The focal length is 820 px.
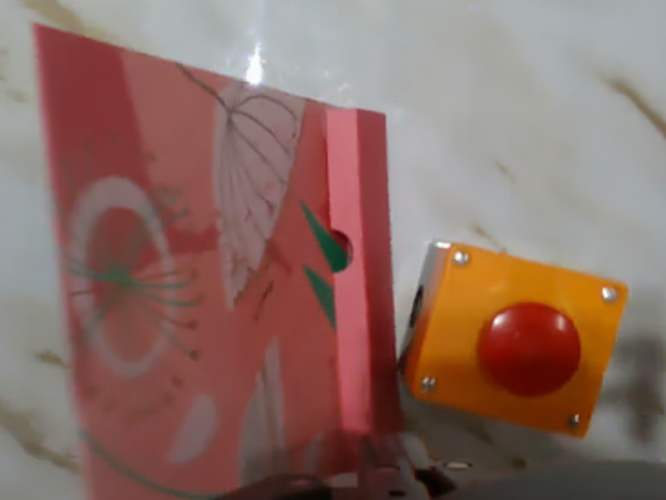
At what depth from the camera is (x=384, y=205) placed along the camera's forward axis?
0.420m

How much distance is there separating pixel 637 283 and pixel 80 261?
0.304 meters

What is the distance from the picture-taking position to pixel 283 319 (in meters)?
0.348

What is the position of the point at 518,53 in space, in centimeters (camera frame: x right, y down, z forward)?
(9.2, -9.8, 42.4)

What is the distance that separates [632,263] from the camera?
432mm

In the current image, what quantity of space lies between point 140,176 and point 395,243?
19.5 centimetres

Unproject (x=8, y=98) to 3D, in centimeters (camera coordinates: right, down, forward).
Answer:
(-17.0, -7.9, 41.8)

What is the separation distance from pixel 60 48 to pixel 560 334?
0.228 meters

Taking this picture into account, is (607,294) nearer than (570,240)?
Yes

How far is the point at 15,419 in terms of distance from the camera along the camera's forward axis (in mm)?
425

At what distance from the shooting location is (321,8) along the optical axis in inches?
16.54

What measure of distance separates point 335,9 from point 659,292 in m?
0.217

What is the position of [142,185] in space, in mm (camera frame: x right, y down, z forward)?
(-61, -21, 259)

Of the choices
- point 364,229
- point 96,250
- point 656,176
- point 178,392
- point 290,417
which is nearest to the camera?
point 96,250

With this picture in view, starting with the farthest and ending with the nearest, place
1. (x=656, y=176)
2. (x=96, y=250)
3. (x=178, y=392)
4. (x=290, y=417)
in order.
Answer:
(x=656, y=176), (x=290, y=417), (x=178, y=392), (x=96, y=250)

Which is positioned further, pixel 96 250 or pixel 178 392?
pixel 178 392

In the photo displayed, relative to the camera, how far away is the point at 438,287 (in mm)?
367

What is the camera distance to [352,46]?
0.421 metres

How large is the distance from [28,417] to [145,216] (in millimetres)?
220

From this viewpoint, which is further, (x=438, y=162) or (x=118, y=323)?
(x=438, y=162)

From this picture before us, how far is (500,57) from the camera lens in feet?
1.390

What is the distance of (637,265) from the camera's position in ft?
1.417
